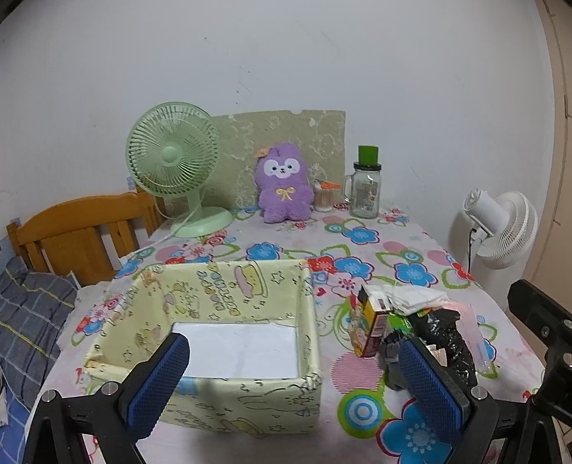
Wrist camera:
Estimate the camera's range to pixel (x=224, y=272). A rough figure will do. Approx. 0.27m
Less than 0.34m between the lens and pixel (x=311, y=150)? No
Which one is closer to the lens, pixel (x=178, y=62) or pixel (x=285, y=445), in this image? Pixel (x=285, y=445)
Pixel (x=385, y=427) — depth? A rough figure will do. Approx. 0.17m
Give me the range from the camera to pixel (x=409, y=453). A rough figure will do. Approx. 0.14m
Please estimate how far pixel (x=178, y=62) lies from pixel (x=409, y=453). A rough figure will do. Approx. 0.91m
